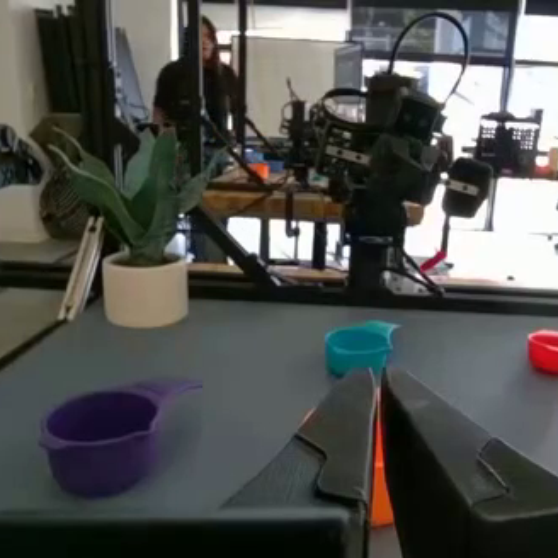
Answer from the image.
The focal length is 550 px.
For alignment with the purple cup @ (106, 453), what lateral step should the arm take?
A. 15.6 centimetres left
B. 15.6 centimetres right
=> A.
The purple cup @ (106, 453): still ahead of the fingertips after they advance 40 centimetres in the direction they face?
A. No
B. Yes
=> A.
